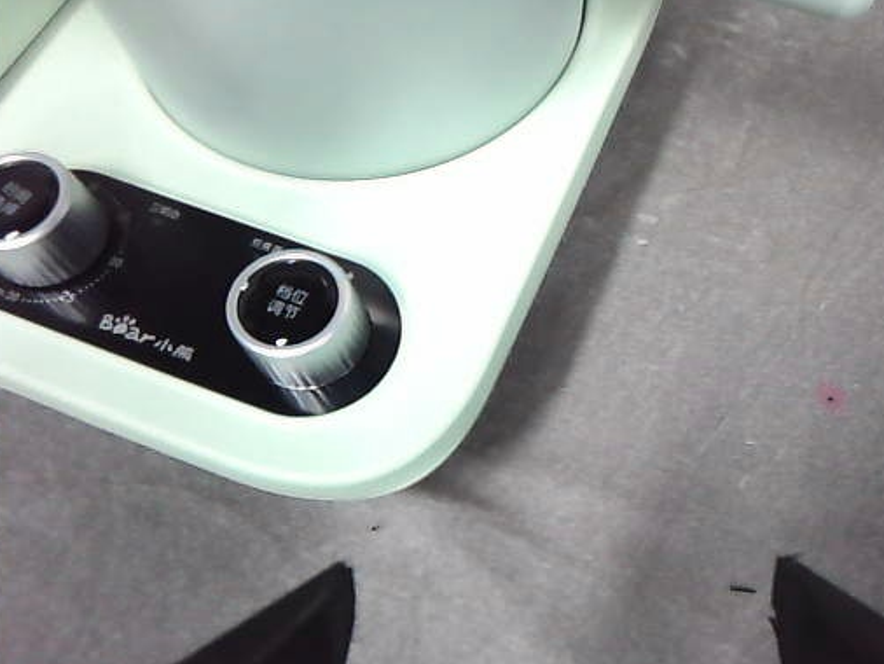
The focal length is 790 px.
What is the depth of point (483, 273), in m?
0.234
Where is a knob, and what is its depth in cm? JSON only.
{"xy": [48, 226], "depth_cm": 21.5}
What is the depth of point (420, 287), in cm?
23.2
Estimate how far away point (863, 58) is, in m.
0.339
